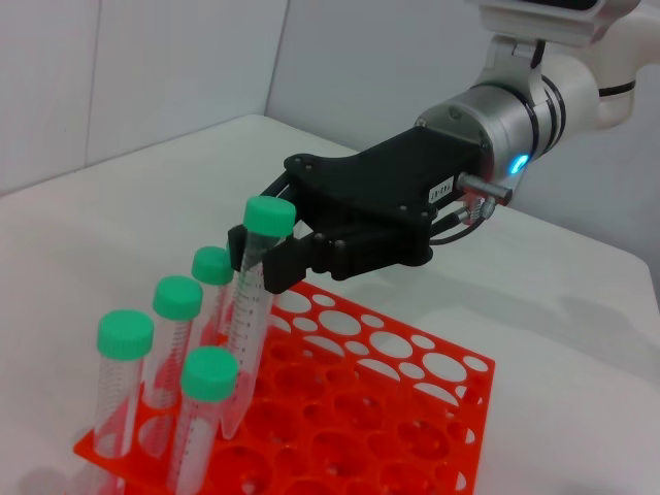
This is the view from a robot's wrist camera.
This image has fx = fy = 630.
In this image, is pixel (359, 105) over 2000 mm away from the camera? no
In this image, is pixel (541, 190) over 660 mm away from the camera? yes
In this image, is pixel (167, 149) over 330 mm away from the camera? yes
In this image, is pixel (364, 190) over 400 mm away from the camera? no
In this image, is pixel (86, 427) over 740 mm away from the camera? no
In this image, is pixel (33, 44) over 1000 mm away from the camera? no
